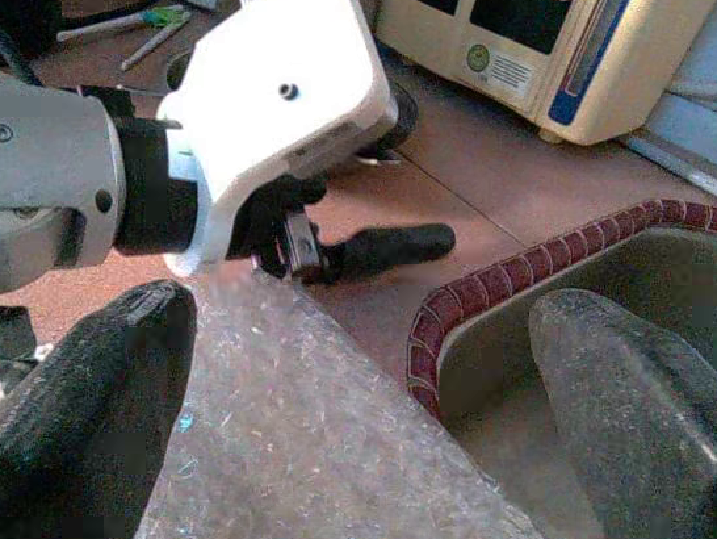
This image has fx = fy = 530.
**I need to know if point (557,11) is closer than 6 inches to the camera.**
No.

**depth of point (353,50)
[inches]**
Approximately 5.5 inches.

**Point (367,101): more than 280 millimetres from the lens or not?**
No.

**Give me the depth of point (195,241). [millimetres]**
It's roughly 169 millimetres from the lens.

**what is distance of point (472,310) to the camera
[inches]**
Maybe 10.3 inches.

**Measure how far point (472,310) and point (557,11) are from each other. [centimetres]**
Roughly 21.7 centimetres.

